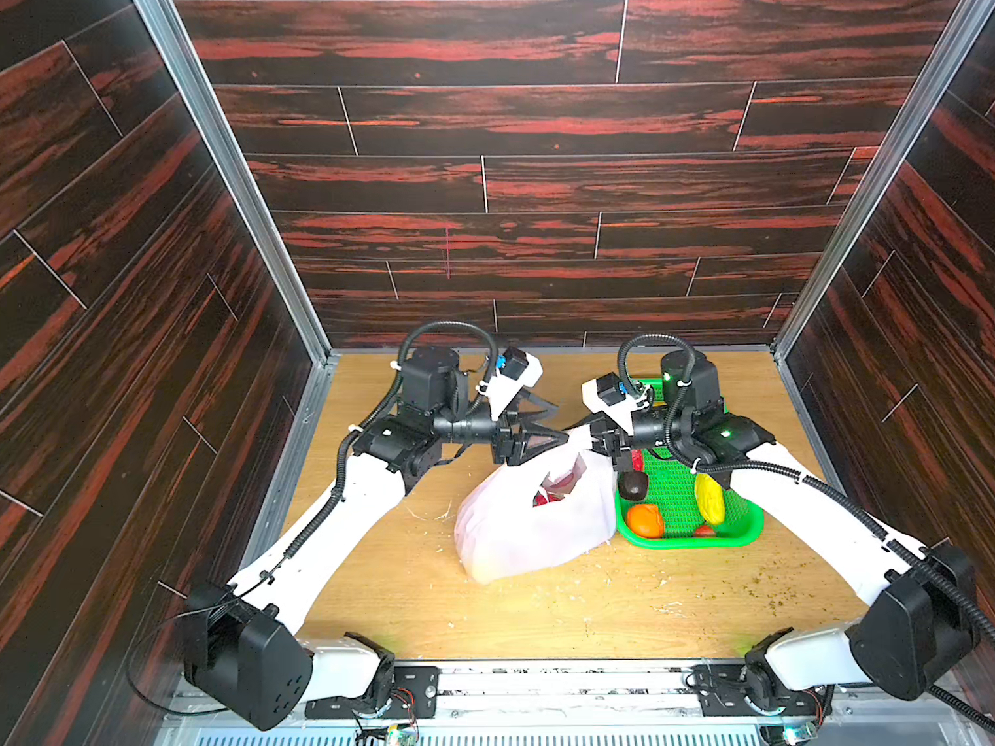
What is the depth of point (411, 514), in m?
0.946
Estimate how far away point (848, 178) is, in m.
0.907
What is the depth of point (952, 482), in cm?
75.0
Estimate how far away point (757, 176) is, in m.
0.900
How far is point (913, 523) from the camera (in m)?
0.833
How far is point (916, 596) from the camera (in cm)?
40.4
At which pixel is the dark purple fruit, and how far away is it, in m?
(632, 486), 0.925 m
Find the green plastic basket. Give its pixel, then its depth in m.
(681, 507), 0.940 m
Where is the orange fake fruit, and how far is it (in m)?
(645, 520), 0.867 m
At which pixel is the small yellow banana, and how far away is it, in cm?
(712, 507), 89.7 cm
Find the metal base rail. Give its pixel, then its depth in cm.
(478, 706), 74.0 cm
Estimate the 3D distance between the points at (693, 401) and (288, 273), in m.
0.902
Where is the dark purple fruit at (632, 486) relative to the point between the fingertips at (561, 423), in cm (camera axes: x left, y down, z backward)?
-15.5, 13.4, -25.3
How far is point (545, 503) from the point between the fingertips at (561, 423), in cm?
11.7
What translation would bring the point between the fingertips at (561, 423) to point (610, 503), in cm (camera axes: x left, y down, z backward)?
-8.2, 12.9, -7.7
